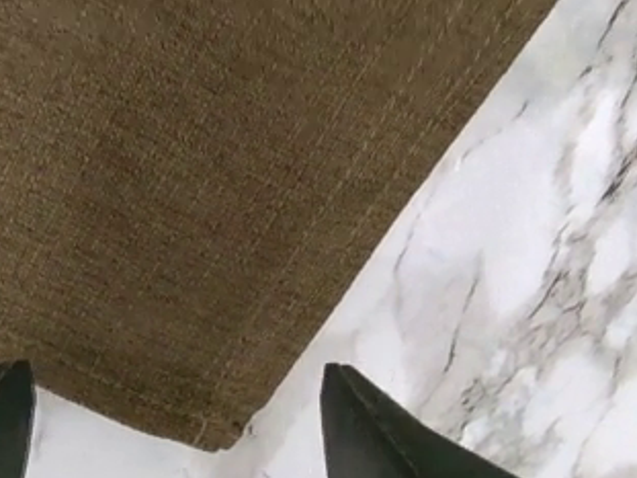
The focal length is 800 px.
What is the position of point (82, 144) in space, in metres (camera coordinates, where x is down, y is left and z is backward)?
(-0.020, 0.051, -0.169)

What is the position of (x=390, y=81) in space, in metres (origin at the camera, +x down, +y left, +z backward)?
(-0.033, -0.014, -0.173)

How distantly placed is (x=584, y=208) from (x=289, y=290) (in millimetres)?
71

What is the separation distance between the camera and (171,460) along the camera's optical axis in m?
0.21

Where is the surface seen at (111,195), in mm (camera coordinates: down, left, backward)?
(-10, 46, -174)

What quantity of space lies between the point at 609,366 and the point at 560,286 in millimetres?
29

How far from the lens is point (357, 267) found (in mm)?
190

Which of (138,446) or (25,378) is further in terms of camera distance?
(138,446)

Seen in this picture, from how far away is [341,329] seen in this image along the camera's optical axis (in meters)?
0.20

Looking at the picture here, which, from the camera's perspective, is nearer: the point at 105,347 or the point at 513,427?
the point at 105,347

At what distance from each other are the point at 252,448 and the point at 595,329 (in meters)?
0.09

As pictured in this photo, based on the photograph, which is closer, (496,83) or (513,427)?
(496,83)

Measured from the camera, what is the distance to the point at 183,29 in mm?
163

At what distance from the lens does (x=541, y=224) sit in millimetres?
196

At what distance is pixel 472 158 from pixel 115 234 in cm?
8.2

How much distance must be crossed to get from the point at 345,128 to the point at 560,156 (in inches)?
1.98

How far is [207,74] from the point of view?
167 mm

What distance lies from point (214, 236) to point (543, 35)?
0.269 ft

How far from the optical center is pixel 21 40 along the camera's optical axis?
159 mm

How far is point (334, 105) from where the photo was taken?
6.84 inches

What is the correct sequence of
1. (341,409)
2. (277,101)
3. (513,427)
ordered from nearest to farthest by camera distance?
1. (341,409)
2. (277,101)
3. (513,427)

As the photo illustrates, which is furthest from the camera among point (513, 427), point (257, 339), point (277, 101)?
point (513, 427)

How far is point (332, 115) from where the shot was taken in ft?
0.57
